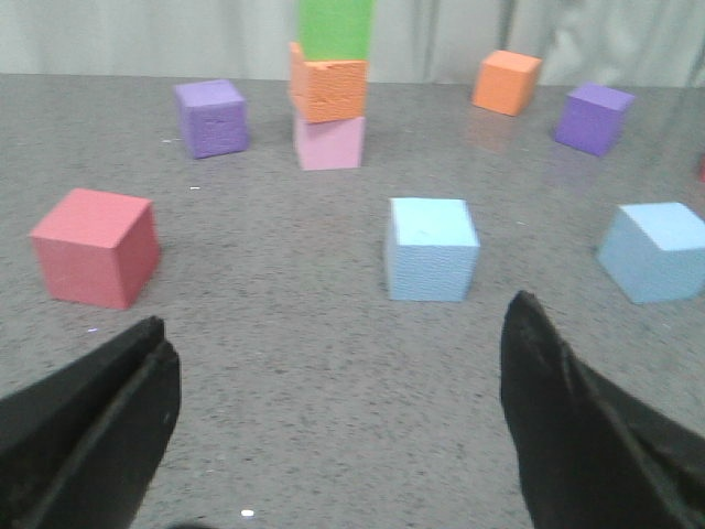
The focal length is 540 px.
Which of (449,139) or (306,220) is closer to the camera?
(306,220)

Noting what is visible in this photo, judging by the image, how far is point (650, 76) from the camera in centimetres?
83.3

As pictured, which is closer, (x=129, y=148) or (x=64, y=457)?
(x=64, y=457)

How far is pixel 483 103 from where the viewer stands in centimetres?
73.0

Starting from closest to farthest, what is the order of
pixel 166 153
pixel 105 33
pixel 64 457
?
pixel 64 457, pixel 166 153, pixel 105 33

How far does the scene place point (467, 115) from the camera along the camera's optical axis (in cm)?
71.2

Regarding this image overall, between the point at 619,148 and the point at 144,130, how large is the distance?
1.855 ft

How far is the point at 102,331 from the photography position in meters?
0.39

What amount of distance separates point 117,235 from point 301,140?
0.795 feet

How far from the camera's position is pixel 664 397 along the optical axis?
37.6 cm

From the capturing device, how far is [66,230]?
1.239ft

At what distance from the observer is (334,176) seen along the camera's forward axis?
572mm

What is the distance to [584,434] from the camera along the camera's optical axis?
81 mm

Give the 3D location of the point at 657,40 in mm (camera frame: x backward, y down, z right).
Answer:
(-796, -292, 444)

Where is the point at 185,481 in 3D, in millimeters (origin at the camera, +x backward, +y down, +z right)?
(-308, 136, -95)

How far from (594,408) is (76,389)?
0.241 ft

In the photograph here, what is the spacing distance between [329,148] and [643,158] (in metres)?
0.38

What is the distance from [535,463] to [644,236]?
388mm

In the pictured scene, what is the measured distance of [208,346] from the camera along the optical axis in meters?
0.38

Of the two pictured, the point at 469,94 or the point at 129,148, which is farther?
the point at 469,94

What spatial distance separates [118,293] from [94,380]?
0.34 metres

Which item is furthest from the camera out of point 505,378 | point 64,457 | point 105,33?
point 105,33

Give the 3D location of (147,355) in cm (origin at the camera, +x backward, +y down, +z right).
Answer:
(-9.3, 2.0, -3.5)
